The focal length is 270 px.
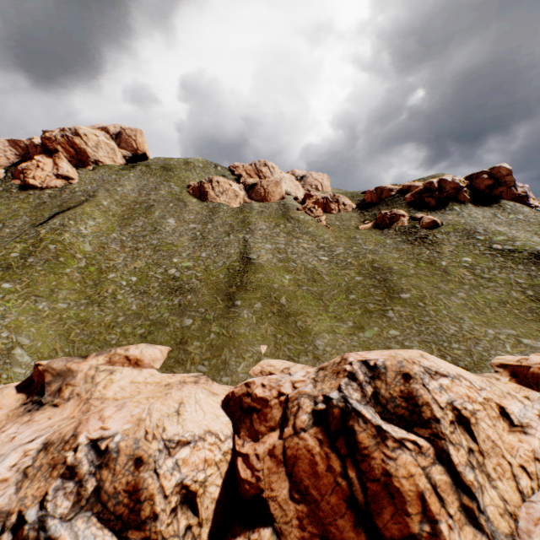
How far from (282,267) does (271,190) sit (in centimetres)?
3219

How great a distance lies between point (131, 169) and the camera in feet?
252

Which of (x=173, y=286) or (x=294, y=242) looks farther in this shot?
(x=294, y=242)

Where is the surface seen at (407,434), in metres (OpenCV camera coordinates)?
(7.49, 8.96, 14.74)

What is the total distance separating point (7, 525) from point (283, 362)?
19.3 m

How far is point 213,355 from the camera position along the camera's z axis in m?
27.5

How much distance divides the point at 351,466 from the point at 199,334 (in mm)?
20622

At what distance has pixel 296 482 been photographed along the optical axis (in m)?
14.8

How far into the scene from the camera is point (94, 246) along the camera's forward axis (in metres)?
45.7

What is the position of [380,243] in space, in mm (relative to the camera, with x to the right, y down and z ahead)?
(19881, -4799, 48750)

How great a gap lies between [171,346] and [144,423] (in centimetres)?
1395

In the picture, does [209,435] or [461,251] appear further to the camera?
[461,251]

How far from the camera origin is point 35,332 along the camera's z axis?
29.9m

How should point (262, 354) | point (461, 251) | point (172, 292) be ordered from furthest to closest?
point (461, 251), point (172, 292), point (262, 354)

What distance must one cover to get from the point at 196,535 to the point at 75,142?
294ft

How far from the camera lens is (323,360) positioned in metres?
26.0

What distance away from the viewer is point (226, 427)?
1814 centimetres

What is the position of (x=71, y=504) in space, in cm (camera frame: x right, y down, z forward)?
(-973, 1146, 1322)

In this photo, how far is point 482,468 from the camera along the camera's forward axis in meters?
14.3

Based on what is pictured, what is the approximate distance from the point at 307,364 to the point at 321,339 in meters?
3.61

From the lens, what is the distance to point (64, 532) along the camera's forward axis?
12461 millimetres

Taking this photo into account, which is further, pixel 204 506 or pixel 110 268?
pixel 110 268

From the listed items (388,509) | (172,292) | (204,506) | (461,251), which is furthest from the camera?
(461,251)
